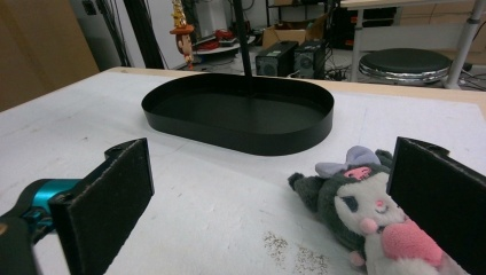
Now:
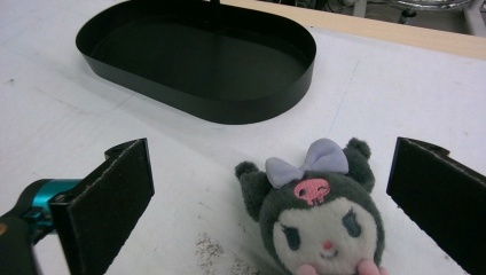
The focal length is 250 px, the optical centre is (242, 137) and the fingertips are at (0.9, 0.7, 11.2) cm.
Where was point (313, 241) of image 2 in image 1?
[368, 201]
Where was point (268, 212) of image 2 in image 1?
[328, 192]
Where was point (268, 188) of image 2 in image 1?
[321, 184]
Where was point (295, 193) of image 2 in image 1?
[345, 176]
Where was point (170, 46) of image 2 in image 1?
[212, 107]
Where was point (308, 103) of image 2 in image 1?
[334, 138]
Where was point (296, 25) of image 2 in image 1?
[314, 86]
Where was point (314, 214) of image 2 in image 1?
[364, 184]
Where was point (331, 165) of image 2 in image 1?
[368, 160]
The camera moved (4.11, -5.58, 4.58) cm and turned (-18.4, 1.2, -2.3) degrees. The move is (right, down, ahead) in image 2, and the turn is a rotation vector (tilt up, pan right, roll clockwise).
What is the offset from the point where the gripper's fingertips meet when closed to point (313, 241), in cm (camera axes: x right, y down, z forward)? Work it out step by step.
In image 1: (368, 201)
Lens distortion: small
Corrected for the turn = (368, 201) rotated by (18.4, -1.2, 2.3) degrees = (357, 124)
Shift in y = 124 - 241 = -117 px
Pixels from centre = 124 - 137 = -13 px
Depth = (focal length * move down - pixels from centre * move ahead) / shift = (250 * (-5.58) - (-13) * 4.58) / (-117) = (-1395 - (-59.54)) / (-117) = -1335.46 / (-117) = 11.4 cm
Right of the camera = (x - centre x) * depth / focal length = (313 - 242) * 11.4 / 250 = 3.2 cm
Down from the camera = (y - centre y) * depth / focal length = (241 - 137) * 11.4 / 250 = 4.7 cm
From the fingertips = (right, down, depth) - fingertips = (3.2, 4.7, 11.4) - (0.9, 0.7, 11.2) = (2.3, 4.0, 0.2) cm
Between the fingers? no
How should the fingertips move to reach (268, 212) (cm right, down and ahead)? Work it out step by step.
In image 1: (328, 192)
Lens distortion: small
Corrected for the turn = (328, 192) rotated by (18.4, -1.2, 2.3) degrees = (320, 114)
Shift in y = 114 - 212 = -98 px
Pixels from centre = 114 - 137 = -23 px
Depth = (focal length * move down - pixels from centre * move ahead) / shift = (250 * (-5.58) - (-23) * 4.58) / (-98) = (-1395 - (-105.34)) / (-98) = -1289.66 / (-98) = 13.2 cm
Right of the camera = (x - centre x) * depth / focal length = (268 - 242) * 13.2 / 250 = 1.4 cm
Down from the camera = (y - centre y) * depth / focal length = (212 - 137) * 13.2 / 250 = 4.0 cm
From the fingertips = (right, down, depth) - fingertips = (1.4, 4.0, 13.2) - (0.9, 0.7, 11.2) = (0.5, 3.3, 2.0) cm
Between the fingers? no
